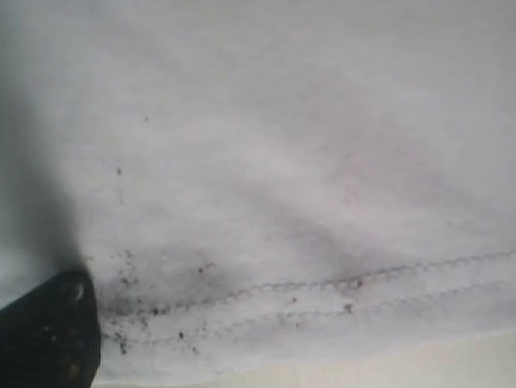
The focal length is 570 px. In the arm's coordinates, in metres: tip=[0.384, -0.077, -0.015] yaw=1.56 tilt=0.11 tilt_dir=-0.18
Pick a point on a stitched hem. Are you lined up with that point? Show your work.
Stitched hem: pixel (337, 284)
Where the gripper would land: (331, 312)
Error right in the picture ≈ 0.001 m
Error up in the picture ≈ 0.005 m
Picture right, in the arm's axes = (cos(yaw), sin(yaw)) = (cos(1.56), sin(1.56)) = (0.011, 1.000)
Picture up, in the arm's axes = (-sin(yaw), cos(yaw)) = (-1.000, 0.011)
Move = error right × picture right + error up × picture up = 0.001 × (0.011, 1.000) + 0.005 × (-1.000, 0.011) = (-0.005, 0.001) m
Goal = tip + move = (0.384, -0.077) + (-0.005, 0.001) = (0.379, -0.076) m
Distance to move = √((-0.005)² + 0.001²) = 0.005 m
Lined up (within 0.02 m)? 0.005 < 0.02, so yes
